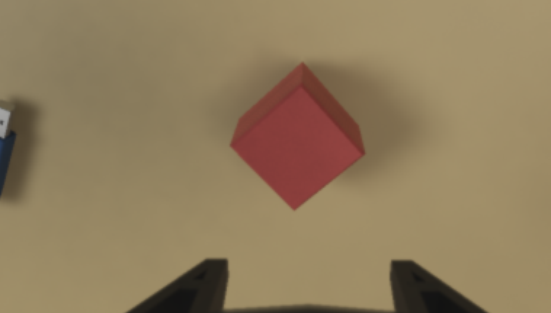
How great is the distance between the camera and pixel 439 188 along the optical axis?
242 millimetres

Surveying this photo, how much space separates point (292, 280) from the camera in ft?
0.86

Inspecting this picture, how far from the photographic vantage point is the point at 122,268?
0.26 meters

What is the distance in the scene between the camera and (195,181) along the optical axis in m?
0.25

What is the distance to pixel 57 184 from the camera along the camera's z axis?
0.25 meters

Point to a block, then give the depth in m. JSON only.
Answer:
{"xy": [298, 137], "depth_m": 0.201}
